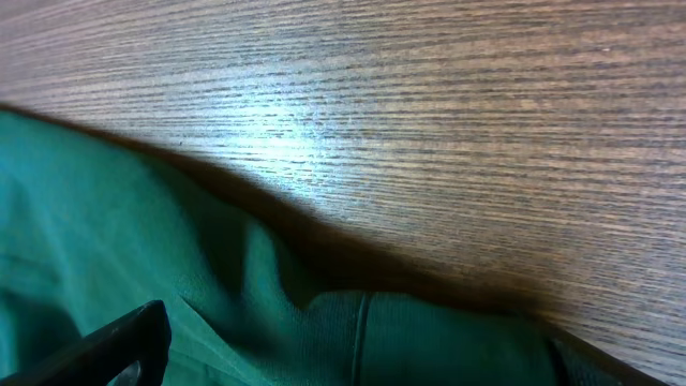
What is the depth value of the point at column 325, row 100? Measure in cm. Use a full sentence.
The estimated depth of the point at column 325, row 100 from the camera is 11.9 cm.

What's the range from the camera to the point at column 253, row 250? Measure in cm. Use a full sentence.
The range from the camera to the point at column 253, row 250 is 12.5 cm.

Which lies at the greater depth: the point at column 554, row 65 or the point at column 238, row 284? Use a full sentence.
Looking at the point at column 554, row 65 and the point at column 238, row 284, the one further back is the point at column 238, row 284.

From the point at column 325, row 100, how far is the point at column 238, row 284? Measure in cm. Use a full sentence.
The point at column 325, row 100 and the point at column 238, row 284 sit about 7.1 cm from each other.

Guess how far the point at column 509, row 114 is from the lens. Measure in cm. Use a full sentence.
The point at column 509, row 114 lies at roughly 9.5 cm from the camera.

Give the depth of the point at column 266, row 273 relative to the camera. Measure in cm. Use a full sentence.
Seen from the camera, the point at column 266, row 273 lies at a depth of 11.8 cm.

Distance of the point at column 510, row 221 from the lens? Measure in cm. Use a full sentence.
Relative to the camera, the point at column 510, row 221 sits at a depth of 9.7 cm.

